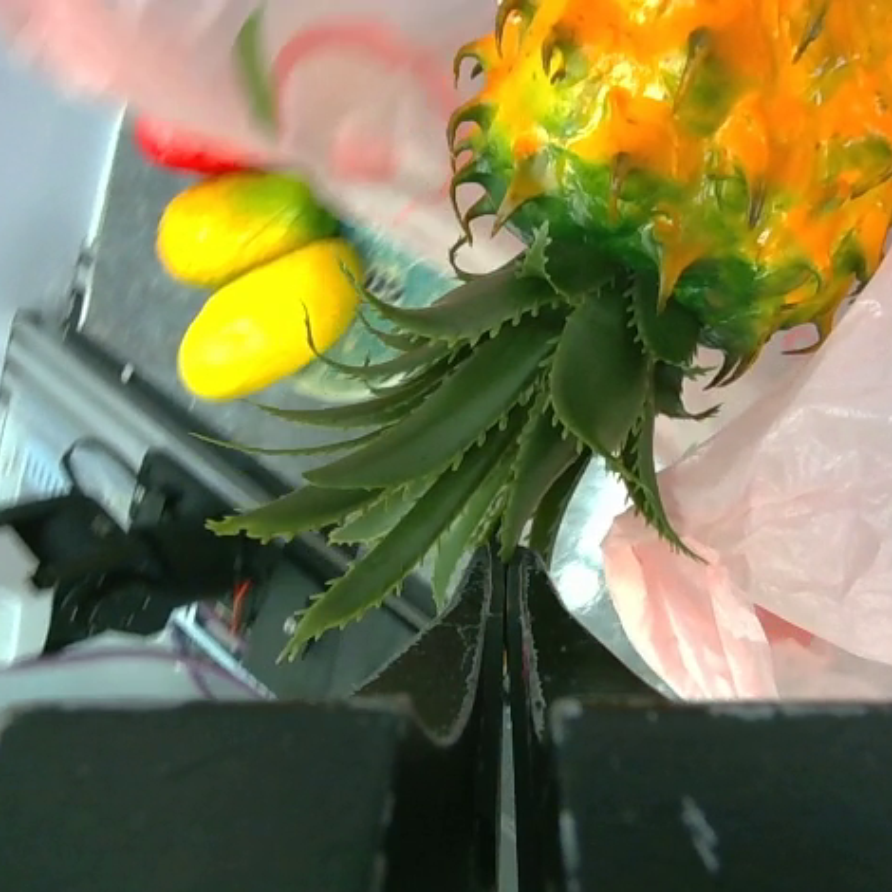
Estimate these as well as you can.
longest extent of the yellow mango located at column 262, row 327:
121 mm.
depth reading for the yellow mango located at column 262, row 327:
408 mm.
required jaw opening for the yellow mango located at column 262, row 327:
61 mm.
